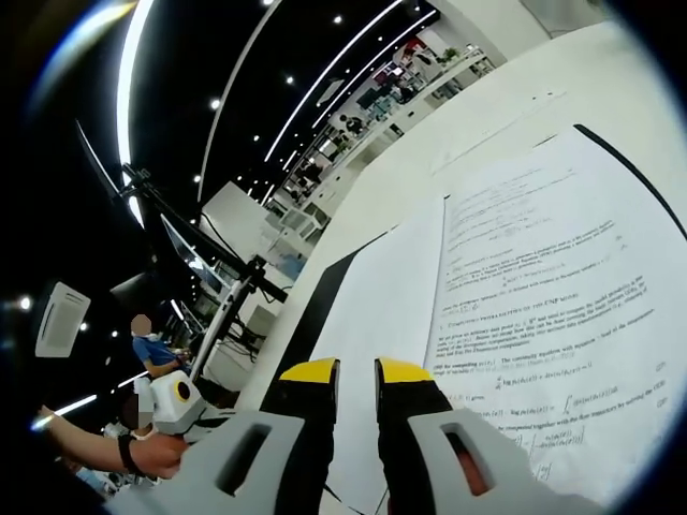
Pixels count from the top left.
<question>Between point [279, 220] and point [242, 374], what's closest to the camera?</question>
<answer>point [242, 374]</answer>
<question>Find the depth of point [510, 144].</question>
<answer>20.5cm</answer>
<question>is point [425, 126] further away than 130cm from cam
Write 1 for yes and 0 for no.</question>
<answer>0</answer>
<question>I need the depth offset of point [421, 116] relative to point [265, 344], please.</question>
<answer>126.0cm</answer>
